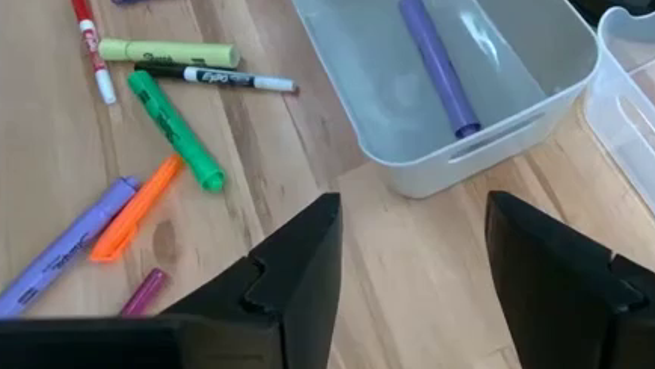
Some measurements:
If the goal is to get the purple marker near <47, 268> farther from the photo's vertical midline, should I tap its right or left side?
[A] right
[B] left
A
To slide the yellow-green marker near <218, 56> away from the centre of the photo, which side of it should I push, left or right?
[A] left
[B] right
B
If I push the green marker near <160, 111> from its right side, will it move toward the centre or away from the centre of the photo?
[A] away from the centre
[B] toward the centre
A
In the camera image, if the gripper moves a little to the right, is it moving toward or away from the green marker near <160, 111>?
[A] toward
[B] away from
B
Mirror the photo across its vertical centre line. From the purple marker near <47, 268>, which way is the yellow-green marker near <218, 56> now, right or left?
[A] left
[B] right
A
